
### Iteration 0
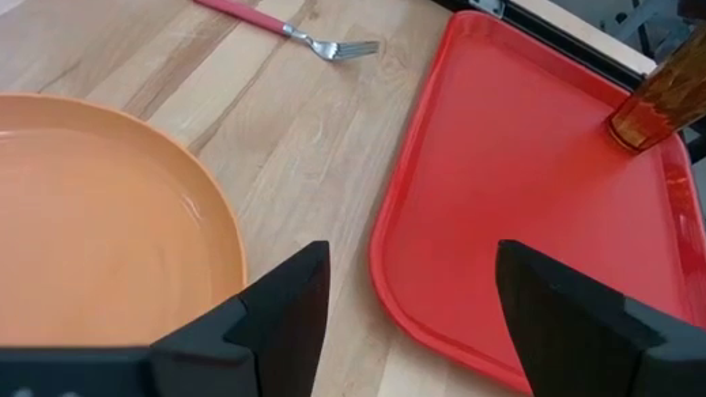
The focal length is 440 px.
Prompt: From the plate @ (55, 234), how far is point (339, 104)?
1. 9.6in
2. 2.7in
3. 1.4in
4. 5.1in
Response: 1. 9.6in


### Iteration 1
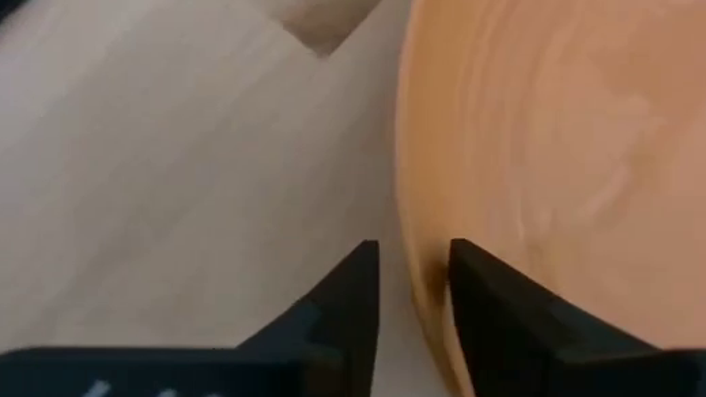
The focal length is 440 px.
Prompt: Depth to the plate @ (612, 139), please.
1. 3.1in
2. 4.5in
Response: 2. 4.5in

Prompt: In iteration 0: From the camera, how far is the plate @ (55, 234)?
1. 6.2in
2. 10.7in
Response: 2. 10.7in

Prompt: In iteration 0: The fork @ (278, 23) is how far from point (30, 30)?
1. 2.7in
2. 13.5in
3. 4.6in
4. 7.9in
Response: 4. 7.9in

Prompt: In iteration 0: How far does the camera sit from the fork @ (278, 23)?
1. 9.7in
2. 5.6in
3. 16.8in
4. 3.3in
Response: 3. 16.8in

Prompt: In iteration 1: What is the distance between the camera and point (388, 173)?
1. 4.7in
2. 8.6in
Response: 1. 4.7in

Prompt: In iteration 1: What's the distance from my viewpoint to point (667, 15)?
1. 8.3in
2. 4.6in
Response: 2. 4.6in

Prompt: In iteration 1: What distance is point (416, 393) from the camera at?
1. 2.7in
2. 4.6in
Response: 2. 4.6in

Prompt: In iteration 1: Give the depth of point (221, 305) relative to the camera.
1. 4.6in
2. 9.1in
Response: 1. 4.6in

